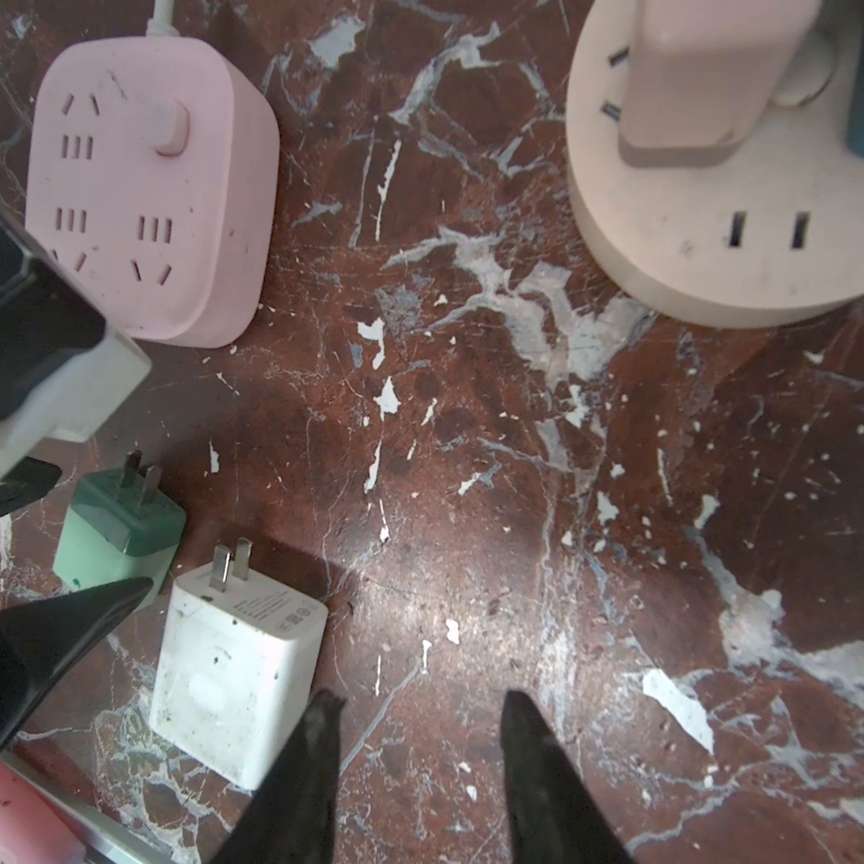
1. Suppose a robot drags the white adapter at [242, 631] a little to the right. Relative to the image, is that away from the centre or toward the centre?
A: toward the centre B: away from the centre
A
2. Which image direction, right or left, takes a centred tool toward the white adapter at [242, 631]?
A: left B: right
A
